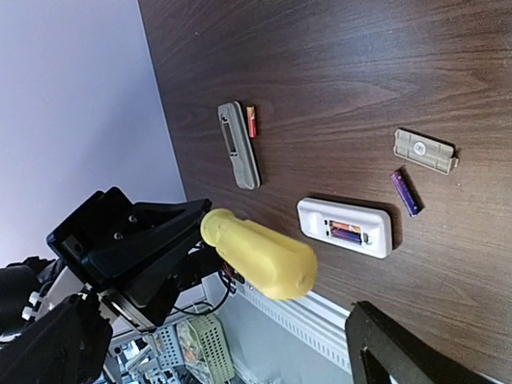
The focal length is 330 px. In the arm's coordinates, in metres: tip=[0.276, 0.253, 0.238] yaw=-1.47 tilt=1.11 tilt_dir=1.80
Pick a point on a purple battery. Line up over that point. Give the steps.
Purple battery: at (345, 233)
Spot straight below the gripper: (488, 150)
Error right in the image ≈ -0.097 m
Error up in the image ≈ -0.145 m
Image right, in the arm's axes = (cos(yaw), sin(yaw)) = (cos(-1.47), sin(-1.47)) = (0.101, -0.995)
Image up, in the arm's axes = (-sin(yaw), cos(yaw)) = (0.995, 0.101)
Move = error right × image right + error up × image up = -0.097 × (0.101, -0.995) + (-0.145) × (0.995, 0.101) = (-0.154, 0.082) m
New position = tip + move = (0.276, 0.253) + (-0.154, 0.082) = (0.122, 0.335) m
Length of the move = √((-0.154)² + 0.082²) = 0.174 m
Lined up before the move (within 0.02 m)? 0.174 ≥ 0.02, so no
